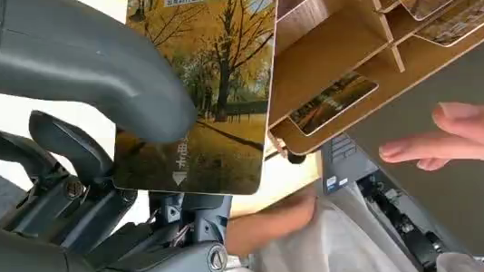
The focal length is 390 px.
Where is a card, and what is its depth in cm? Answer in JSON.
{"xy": [346, 92], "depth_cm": 26.2}
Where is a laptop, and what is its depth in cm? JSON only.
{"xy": [466, 194], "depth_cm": 33.5}
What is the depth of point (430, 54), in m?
0.278
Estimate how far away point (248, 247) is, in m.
0.674
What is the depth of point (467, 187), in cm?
33.9
